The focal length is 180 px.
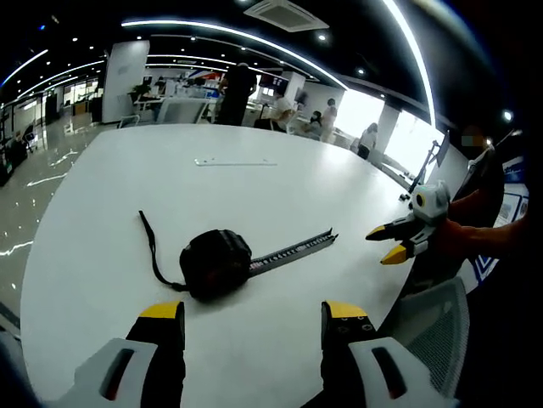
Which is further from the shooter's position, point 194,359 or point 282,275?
point 282,275

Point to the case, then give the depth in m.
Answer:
(214,261), 0.176 m

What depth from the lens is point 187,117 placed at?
3.609 feet

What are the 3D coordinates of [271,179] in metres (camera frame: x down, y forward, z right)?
(-0.105, 0.518, 0.031)

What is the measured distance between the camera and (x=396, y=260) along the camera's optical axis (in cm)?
23.7

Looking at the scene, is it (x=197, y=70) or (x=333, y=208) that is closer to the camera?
(x=333, y=208)

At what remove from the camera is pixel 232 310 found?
210 millimetres

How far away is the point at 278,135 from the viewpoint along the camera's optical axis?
1.02 m

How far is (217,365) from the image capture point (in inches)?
5.86

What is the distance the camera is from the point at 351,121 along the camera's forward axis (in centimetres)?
451.0

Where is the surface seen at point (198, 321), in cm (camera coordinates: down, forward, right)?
(13.1, 18.6, -7.7)

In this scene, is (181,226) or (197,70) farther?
(197,70)

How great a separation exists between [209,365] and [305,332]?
0.13 meters

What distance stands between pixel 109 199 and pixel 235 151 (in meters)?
0.47

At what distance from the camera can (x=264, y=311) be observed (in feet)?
0.72

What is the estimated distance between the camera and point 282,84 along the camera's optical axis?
4.70 metres

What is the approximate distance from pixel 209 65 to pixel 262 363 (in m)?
6.54

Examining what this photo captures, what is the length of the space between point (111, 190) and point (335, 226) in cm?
55.5
